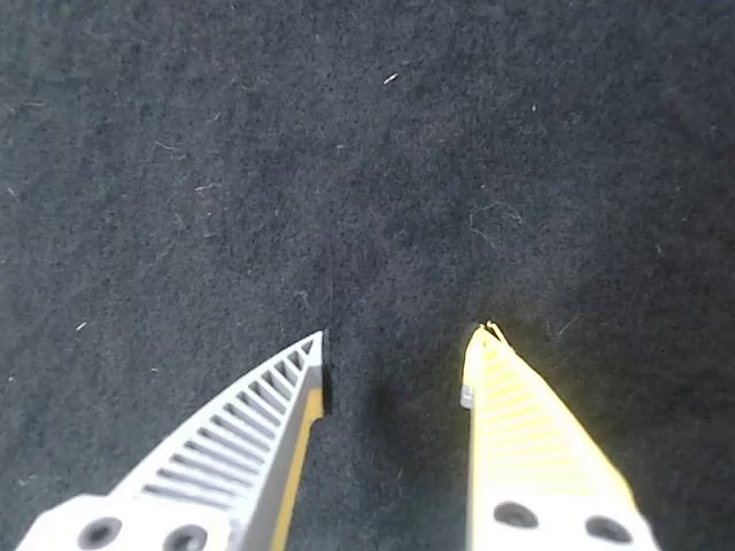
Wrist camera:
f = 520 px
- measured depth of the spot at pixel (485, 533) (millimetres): 72
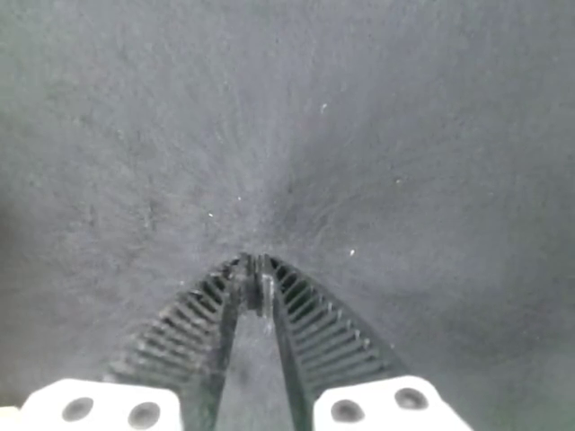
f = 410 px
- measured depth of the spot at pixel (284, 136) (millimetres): 127
